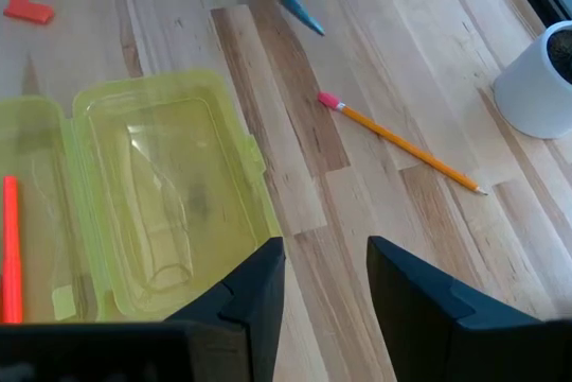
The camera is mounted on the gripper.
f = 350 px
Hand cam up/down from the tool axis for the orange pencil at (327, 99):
Up
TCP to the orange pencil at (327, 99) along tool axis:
28.6 centimeters
